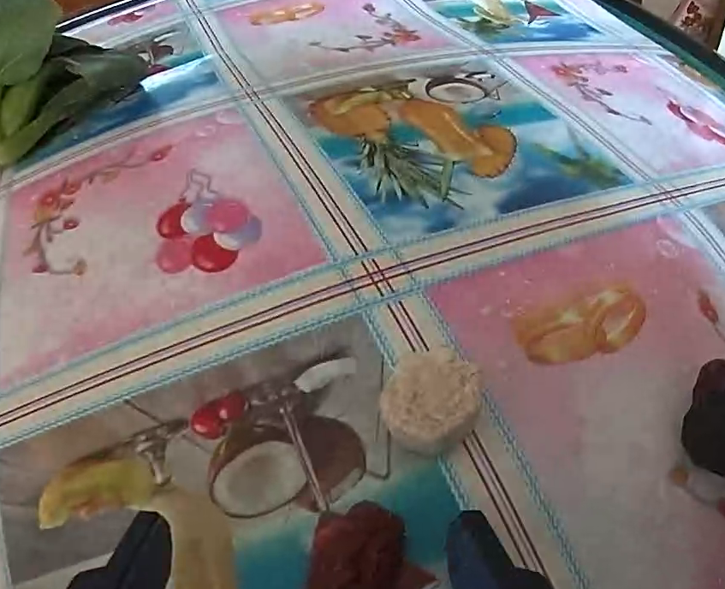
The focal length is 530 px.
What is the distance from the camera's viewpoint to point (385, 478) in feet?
0.413

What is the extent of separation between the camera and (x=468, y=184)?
0.202 m

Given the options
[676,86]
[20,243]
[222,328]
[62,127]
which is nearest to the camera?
[222,328]

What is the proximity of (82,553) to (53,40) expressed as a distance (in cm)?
24.8

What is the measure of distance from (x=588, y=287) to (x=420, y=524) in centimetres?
9.9

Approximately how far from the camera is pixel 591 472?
12.6 cm

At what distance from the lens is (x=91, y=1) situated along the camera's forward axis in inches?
33.04

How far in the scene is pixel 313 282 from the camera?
0.168 meters

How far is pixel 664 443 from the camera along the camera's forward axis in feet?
0.431

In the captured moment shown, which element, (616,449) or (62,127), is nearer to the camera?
(616,449)

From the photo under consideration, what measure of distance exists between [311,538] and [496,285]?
0.320ft

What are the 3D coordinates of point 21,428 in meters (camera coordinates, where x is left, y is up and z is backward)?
(0.105, -0.038, -0.133)

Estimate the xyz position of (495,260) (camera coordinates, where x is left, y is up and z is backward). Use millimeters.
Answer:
(-45, 12, -175)

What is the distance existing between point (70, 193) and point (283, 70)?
0.133 m

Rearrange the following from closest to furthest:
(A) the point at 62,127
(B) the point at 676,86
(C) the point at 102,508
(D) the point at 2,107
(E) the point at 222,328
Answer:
(C) the point at 102,508 → (E) the point at 222,328 → (D) the point at 2,107 → (A) the point at 62,127 → (B) the point at 676,86

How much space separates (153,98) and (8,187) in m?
0.093

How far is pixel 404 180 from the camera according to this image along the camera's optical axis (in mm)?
203

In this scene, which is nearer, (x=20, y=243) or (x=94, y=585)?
(x=94, y=585)

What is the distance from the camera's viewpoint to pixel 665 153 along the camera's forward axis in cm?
23.0

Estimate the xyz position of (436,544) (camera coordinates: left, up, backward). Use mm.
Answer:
(-19, -59, -115)

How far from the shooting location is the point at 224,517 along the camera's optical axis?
118 millimetres

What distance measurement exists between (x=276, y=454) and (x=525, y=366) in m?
0.075
